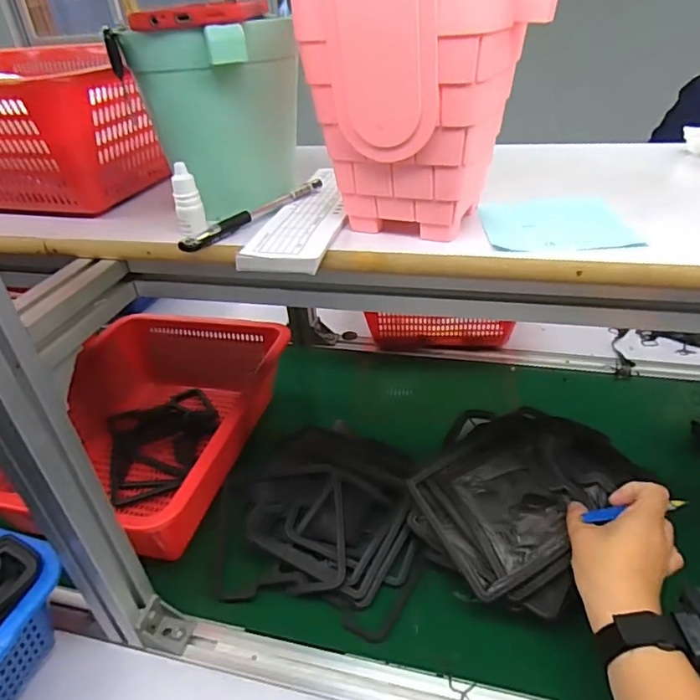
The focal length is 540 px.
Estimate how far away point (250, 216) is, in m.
0.446
